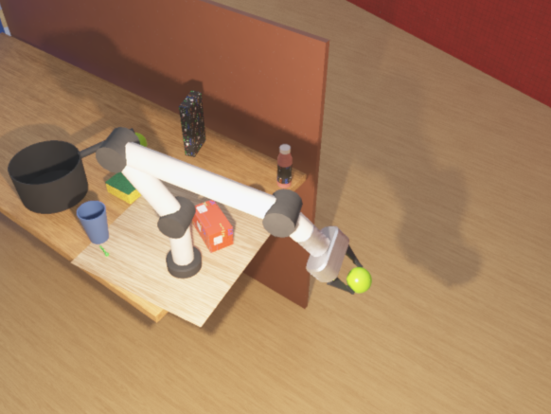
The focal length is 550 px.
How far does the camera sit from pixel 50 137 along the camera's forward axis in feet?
5.974

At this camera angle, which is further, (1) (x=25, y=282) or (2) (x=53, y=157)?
(1) (x=25, y=282)

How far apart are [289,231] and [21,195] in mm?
853

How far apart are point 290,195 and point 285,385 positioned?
1.091 m

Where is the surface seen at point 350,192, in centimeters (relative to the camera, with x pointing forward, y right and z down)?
(274.9, 37.7, -7.1)

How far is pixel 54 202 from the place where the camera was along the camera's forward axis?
153.7 cm

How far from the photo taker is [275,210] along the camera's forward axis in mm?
1110

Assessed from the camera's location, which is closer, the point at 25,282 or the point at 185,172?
the point at 185,172

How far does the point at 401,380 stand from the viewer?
2.022 meters

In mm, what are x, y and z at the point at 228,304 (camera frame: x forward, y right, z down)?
(2255, -193, 401)

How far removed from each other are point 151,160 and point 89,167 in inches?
25.11

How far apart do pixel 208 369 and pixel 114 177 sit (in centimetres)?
84.5

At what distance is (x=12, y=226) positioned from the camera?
2558 millimetres

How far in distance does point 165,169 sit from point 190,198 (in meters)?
0.460

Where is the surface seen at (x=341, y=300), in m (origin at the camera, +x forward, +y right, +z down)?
(2.274, 0.272, 0.388)

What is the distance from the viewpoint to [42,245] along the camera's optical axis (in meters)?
2.475

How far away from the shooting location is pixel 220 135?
184.0 centimetres

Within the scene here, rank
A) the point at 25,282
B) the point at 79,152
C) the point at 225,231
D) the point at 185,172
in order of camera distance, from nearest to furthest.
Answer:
the point at 185,172 < the point at 225,231 < the point at 79,152 < the point at 25,282

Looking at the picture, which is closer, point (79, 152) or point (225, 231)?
point (225, 231)

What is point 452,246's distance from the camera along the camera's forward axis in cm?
249.5

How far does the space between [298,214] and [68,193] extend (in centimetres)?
75.4

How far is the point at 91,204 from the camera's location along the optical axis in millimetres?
1456

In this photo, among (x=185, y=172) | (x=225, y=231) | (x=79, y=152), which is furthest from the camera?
(x=79, y=152)
